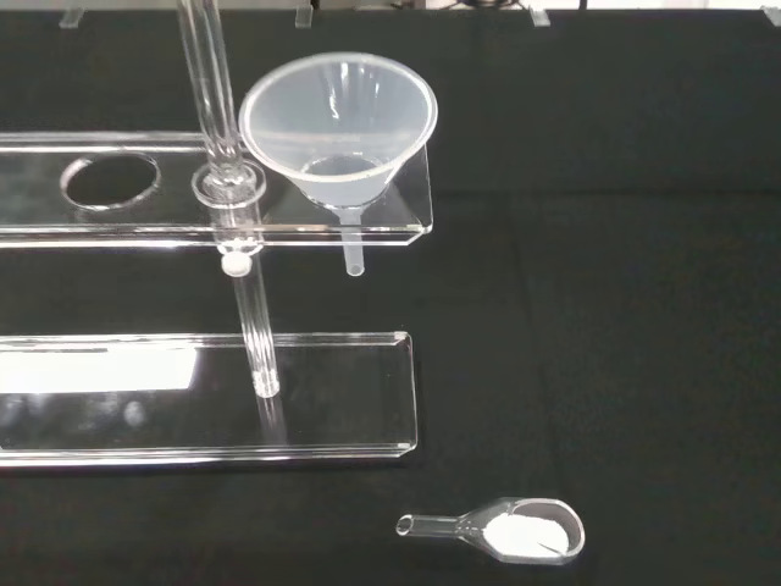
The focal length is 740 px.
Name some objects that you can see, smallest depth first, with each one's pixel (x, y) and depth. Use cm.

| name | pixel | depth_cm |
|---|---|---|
| clear glass tube | [231, 187] | 35.9 |
| glass weighing funnel | [339, 127] | 37.2 |
| white powder | [522, 536] | 43.2 |
| glass weighing funnel | [542, 531] | 43.4 |
| clear acrylic rack | [258, 393] | 48.7 |

